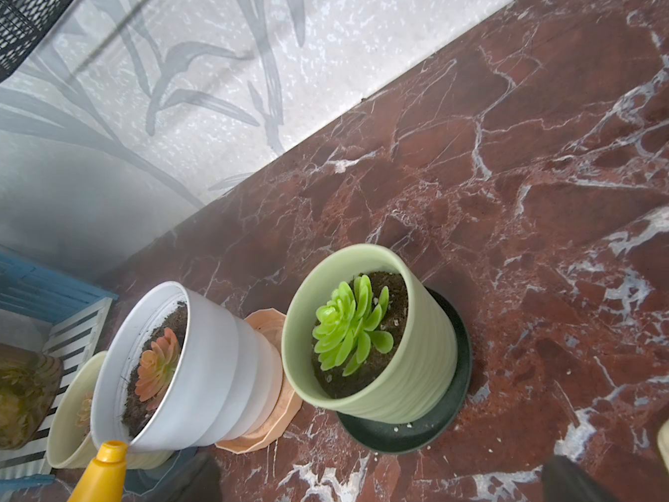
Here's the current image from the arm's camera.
The succulent @ (x=345, y=333), left or right of the fingertips, and how much?
=> Left by 2.3 cm.
What direction, left or right, puts the gripper in line with the pale sage ribbed pot @ (x=412, y=382)?
=> Right.
Let me know the depth of the dark round saucer @ (x=392, y=439).
=> 25.9 cm.
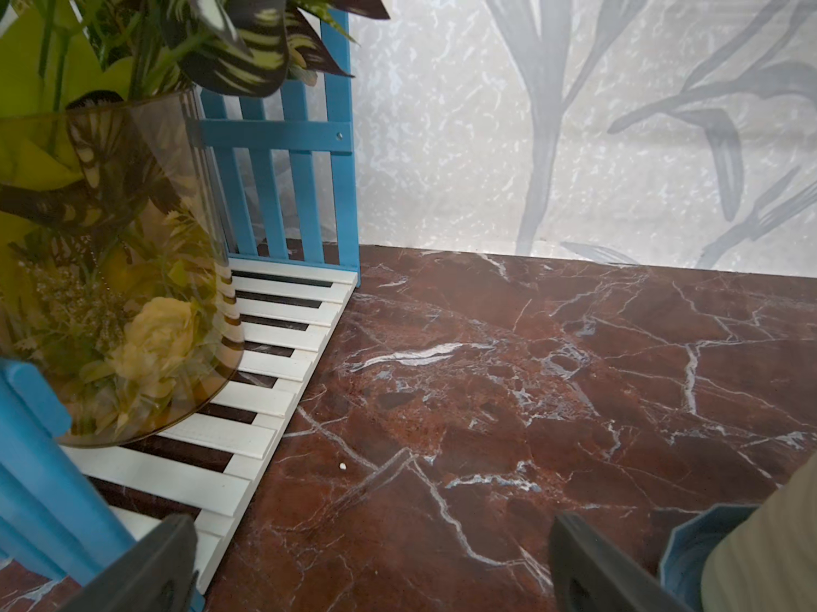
The white pot @ (x=798, y=576), left or right of the fingertips, and how much?
=> Right by 14.2 cm.
Let me know the depth of the white pot @ (x=798, y=576).
=> 12.1 cm.
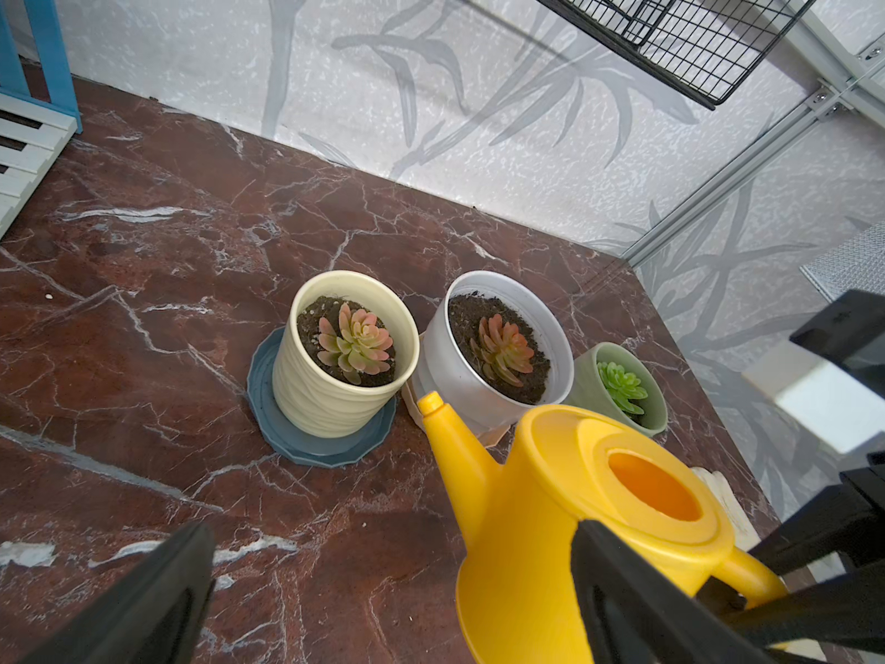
The watering can @ (x=584, y=468), left or right of the fingertips, and how much?
=> Right by 8.8 cm.
Let me know the depth of the white pot @ (x=326, y=406).
=> 27.0 cm.
